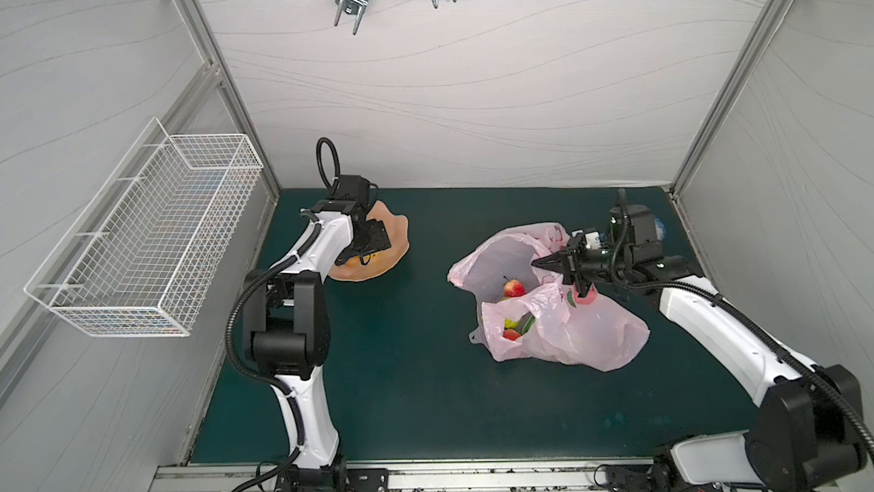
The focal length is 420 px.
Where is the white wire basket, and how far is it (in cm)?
(147, 253), 70.1 cm
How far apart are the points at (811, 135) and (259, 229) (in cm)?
131.6
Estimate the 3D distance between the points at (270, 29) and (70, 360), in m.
0.708
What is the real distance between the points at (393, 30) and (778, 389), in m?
0.899
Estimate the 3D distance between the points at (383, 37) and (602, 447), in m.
0.947
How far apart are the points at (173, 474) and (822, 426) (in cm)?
100.0
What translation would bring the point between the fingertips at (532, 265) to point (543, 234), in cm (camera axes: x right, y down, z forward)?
3.3, -5.6, 6.3
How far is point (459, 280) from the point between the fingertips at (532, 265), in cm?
16.1
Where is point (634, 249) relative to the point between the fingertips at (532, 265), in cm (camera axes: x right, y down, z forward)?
13.2, -3.7, -15.4
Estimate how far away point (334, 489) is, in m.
0.671
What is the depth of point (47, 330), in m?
0.543
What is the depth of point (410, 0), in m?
0.874
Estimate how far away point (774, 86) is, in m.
0.915
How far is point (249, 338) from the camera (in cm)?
53.2
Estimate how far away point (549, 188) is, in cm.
126.3
